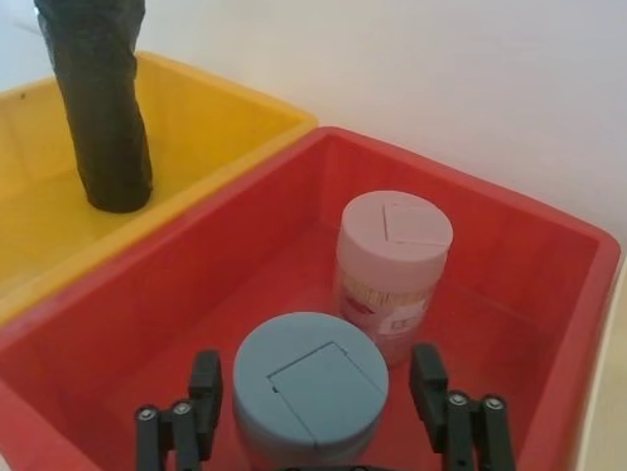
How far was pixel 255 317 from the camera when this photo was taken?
25.5cm

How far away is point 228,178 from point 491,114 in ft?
0.540

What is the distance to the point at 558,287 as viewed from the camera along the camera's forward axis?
0.792ft

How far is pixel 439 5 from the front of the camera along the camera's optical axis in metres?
0.289

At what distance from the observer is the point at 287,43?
0.349 meters

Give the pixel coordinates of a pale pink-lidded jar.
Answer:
[394,265]

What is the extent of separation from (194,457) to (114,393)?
10.8 centimetres

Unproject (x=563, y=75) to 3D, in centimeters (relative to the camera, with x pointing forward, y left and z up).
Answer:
(27.4, -13.3, 8.6)

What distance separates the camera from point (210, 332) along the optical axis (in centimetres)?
24.6

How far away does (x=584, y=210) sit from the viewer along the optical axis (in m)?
0.296

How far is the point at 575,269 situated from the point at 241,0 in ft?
0.899

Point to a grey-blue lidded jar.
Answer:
(312, 379)

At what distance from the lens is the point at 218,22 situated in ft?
1.205

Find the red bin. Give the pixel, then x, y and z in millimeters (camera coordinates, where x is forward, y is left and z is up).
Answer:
(269, 265), at (280, 25, -17)

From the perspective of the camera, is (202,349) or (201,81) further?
(201,81)

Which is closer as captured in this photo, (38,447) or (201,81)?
(38,447)

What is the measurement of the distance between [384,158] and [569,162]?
110mm

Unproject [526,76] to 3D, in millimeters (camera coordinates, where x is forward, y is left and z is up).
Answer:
(284, -118, 88)

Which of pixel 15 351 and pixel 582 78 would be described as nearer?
pixel 15 351

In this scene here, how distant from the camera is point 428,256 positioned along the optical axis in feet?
0.611
